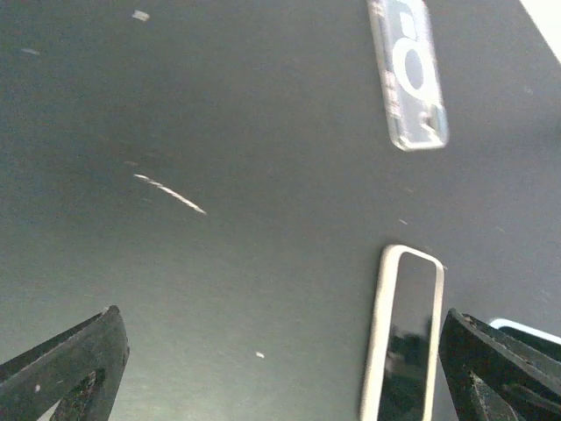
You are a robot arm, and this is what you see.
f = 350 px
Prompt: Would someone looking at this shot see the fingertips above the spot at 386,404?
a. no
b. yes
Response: b.

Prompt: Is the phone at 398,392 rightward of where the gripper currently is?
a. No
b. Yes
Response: b.

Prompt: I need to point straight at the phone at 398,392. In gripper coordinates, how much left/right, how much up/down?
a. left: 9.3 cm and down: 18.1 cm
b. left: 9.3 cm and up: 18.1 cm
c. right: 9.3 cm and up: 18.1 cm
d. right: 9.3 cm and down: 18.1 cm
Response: d.

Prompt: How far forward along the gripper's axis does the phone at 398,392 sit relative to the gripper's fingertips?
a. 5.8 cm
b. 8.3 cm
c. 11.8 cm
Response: c.

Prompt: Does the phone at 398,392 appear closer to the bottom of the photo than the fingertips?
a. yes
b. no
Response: a.

